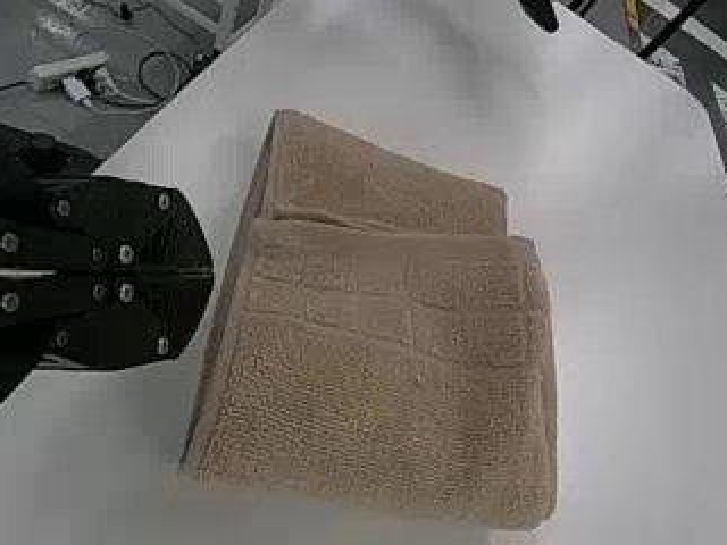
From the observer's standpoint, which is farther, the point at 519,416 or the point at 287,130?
the point at 287,130

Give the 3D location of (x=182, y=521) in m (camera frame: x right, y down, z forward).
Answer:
(-0.076, 0.104, 0.208)

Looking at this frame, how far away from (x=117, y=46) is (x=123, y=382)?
1498 millimetres

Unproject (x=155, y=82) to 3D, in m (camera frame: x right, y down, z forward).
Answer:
(-0.588, -0.538, 1.403)

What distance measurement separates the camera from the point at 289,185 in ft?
0.998

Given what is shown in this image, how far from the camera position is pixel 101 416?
21.6 centimetres

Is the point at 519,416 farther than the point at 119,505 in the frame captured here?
Yes

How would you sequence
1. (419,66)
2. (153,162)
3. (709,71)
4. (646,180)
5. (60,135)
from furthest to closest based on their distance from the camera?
(709,71)
(60,135)
(646,180)
(419,66)
(153,162)

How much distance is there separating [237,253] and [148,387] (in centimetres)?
8.1

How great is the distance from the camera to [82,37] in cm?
137.8

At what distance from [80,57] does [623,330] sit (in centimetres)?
141.8

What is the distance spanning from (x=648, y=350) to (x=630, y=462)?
109 millimetres

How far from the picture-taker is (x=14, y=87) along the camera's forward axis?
47.58 inches

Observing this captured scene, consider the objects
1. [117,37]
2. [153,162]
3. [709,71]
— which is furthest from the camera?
[709,71]

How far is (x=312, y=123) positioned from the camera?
33.3 cm

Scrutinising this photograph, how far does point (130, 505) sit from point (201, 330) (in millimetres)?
83

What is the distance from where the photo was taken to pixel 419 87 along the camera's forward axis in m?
0.460

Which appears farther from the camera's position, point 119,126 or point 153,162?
point 119,126

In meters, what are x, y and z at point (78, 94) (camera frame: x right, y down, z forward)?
(-0.718, -0.450, 1.252)

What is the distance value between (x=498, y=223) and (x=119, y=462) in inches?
11.29

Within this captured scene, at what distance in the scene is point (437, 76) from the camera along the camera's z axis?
0.486 metres

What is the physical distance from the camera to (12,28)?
1.294 metres

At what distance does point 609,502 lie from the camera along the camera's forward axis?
0.302 metres
